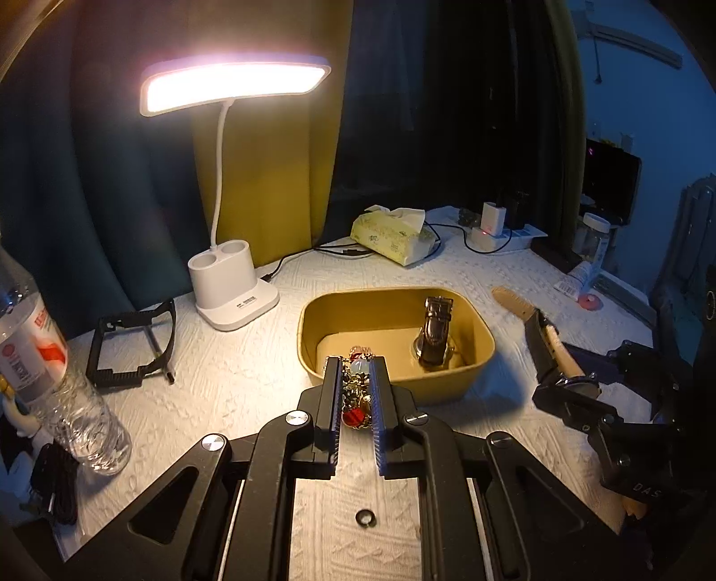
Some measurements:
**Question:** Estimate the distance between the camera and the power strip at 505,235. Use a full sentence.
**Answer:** Judging by eye, the power strip at 505,235 is 48.3 cm from the camera.

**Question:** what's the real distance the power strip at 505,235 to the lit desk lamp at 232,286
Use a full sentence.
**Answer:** Measured point to point, the power strip at 505,235 and the lit desk lamp at 232,286 are 49.3 cm apart.

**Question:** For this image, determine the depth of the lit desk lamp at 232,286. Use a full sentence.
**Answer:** The range from the camera to the lit desk lamp at 232,286 is 33.5 cm.

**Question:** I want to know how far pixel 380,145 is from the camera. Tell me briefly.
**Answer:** Pixel 380,145 lies at roughly 54.3 cm from the camera.

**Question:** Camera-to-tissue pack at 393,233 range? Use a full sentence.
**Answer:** Along the camera's viewing axis, the tissue pack at 393,233 is 41.9 cm out.

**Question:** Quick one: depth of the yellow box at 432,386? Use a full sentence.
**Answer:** The camera sees the yellow box at 432,386 at a depth of 19.6 cm.

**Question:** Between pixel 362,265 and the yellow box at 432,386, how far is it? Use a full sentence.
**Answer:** Taking depth into account, the yellow box at 432,386 and pixel 362,265 are 27.9 cm apart.

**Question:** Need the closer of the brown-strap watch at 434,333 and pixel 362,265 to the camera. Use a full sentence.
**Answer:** The nearer to the camera, of the brown-strap watch at 434,333 and pixel 362,265, is the brown-strap watch at 434,333.

